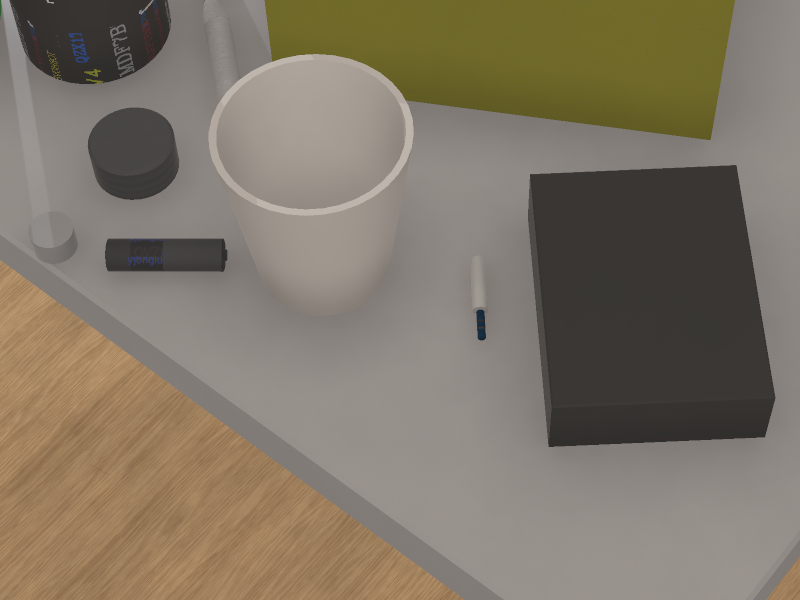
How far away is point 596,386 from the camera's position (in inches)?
29.68

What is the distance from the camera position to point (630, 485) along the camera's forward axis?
2.513 feet

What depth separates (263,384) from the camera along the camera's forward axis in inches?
31.35

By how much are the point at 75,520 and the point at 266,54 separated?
0.784 meters

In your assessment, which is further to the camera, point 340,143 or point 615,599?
point 340,143

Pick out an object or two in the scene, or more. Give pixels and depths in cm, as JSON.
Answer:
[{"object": "cylinder", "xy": [133, 153], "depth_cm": 83.9}, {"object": "box", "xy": [647, 307], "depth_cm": 77.4}]

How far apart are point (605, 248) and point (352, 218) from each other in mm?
113

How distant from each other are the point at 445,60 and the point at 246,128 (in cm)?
11.1

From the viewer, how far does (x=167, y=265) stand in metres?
0.820

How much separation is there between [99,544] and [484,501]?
2.854 ft

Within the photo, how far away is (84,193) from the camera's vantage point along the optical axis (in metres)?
0.853

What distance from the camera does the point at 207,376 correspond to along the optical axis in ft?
2.622

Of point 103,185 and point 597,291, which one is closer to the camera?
point 597,291

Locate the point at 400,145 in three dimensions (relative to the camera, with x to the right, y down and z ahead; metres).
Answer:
(0.000, -0.062, 0.771)

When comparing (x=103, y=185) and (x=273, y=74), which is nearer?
(x=273, y=74)

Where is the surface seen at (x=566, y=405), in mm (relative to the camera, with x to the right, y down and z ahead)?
(65, 41, 750)

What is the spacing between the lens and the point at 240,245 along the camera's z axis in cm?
83.6

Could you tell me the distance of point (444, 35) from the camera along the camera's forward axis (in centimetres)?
83.6
